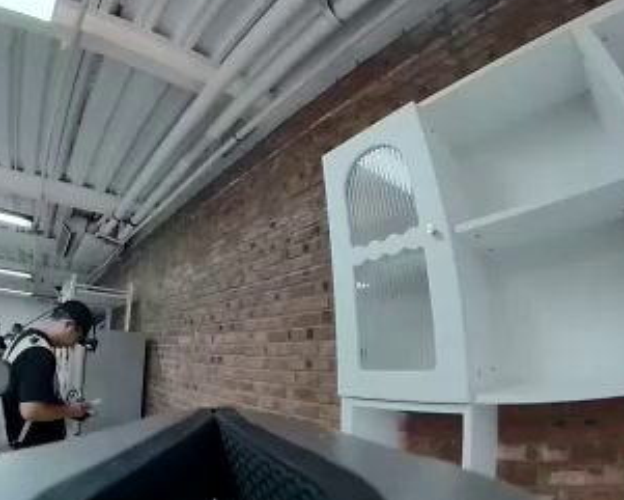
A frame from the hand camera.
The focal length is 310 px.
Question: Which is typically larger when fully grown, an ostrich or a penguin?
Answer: An ostrich is typically larger than a penguin.

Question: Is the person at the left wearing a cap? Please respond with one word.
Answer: Yes

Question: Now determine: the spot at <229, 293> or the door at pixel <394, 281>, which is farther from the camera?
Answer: The spot at <229, 293>.

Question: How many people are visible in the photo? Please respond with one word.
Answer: One

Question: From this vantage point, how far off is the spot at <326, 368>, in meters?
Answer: 1.12 meters.

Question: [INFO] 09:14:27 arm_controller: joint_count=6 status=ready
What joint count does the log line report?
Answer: 6 joints

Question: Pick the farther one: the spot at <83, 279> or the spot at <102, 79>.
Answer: The spot at <83, 279>.

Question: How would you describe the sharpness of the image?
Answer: Somewhat soft and blurry

